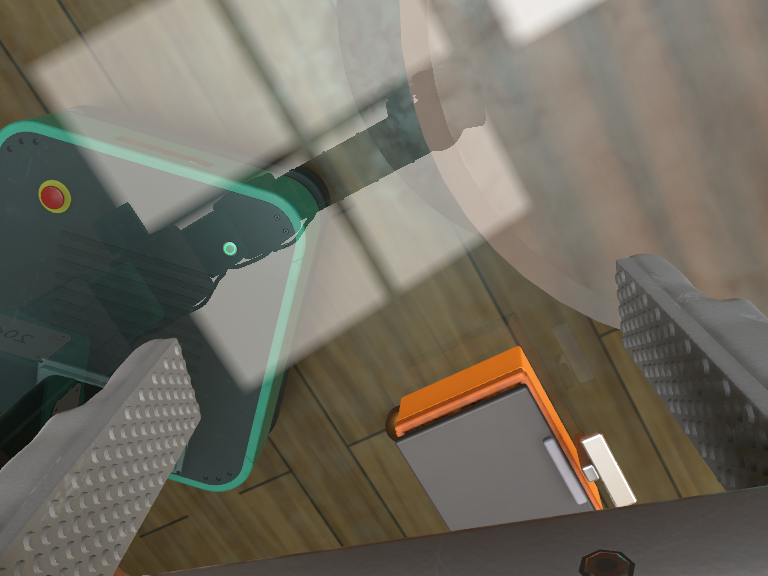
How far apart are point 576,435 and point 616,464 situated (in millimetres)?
43

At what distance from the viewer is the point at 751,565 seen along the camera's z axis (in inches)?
2.42

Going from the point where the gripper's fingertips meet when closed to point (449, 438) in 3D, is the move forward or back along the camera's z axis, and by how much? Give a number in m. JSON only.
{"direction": "forward", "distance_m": 0.260}

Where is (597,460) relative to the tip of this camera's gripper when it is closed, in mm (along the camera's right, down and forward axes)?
(118, 85, 230)

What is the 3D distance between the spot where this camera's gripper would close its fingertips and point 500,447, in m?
0.279

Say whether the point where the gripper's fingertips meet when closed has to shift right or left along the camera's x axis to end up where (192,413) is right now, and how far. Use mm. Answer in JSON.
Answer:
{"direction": "left", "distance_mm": 53}

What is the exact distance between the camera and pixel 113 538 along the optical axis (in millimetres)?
137

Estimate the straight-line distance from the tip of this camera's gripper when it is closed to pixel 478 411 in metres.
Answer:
0.264

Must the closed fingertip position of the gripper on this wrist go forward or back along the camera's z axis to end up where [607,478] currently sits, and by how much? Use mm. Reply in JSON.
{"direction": "forward", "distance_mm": 233}

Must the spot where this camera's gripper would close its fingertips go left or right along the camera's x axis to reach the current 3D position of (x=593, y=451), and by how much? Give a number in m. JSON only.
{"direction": "right", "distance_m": 0.115}

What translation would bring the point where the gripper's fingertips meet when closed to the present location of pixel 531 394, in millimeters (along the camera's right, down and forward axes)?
(84, 49, 245)

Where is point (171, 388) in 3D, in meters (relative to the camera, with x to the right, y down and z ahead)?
(-0.052, 0.025, 0.178)

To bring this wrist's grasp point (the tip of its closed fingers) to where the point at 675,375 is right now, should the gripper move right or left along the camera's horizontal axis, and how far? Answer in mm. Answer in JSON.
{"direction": "right", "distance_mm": 53}

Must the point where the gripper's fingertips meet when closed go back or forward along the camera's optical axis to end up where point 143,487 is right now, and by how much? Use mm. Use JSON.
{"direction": "back", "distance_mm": 33}

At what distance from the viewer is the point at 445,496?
460 mm

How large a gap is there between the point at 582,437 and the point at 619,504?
48mm

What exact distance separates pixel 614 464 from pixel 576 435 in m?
0.043

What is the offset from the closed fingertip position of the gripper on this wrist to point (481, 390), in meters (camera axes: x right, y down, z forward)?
(0.056, 0.049, 0.261)

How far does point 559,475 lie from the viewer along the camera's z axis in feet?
1.461

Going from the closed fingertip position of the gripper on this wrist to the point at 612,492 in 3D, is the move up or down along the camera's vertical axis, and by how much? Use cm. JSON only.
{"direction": "down", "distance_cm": 10.5}
